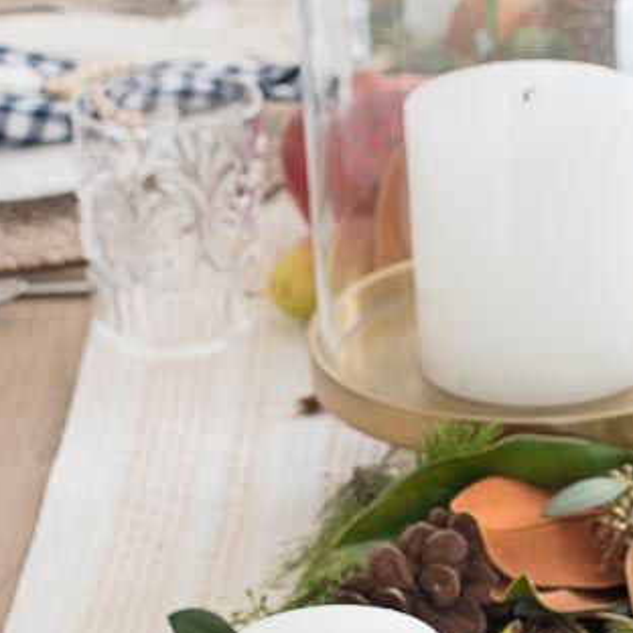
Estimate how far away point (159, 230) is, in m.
1.341
